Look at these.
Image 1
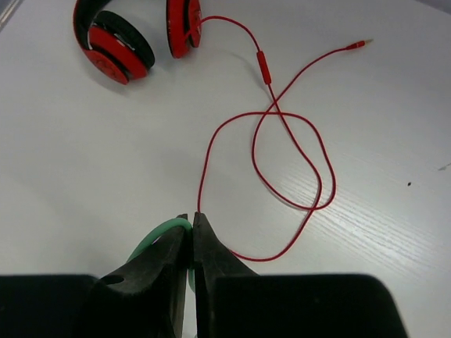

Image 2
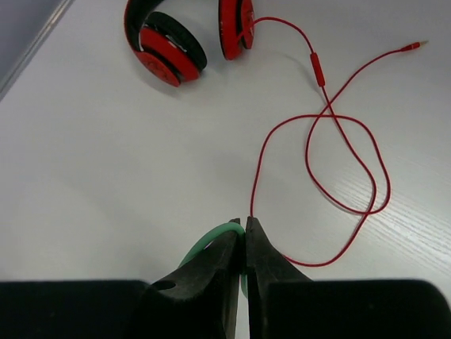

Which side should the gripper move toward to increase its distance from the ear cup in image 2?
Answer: Right.
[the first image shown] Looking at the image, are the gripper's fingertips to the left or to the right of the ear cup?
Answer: Right.
